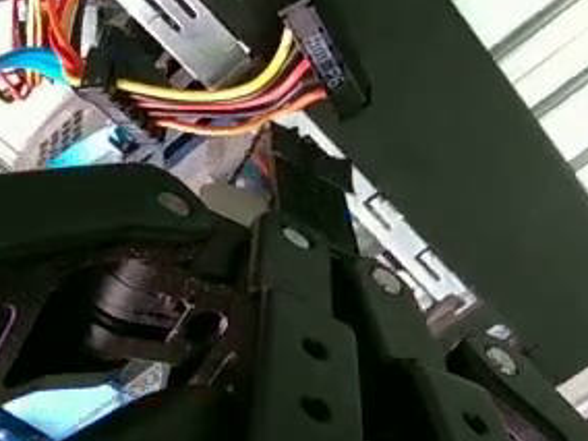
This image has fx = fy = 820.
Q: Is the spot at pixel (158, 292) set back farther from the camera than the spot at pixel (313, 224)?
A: No
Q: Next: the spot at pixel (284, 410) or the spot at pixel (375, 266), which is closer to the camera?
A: The spot at pixel (284, 410)
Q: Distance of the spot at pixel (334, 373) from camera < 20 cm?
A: Yes
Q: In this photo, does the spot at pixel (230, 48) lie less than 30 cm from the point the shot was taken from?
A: Yes
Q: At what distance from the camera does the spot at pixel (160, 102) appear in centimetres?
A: ~16.4 cm
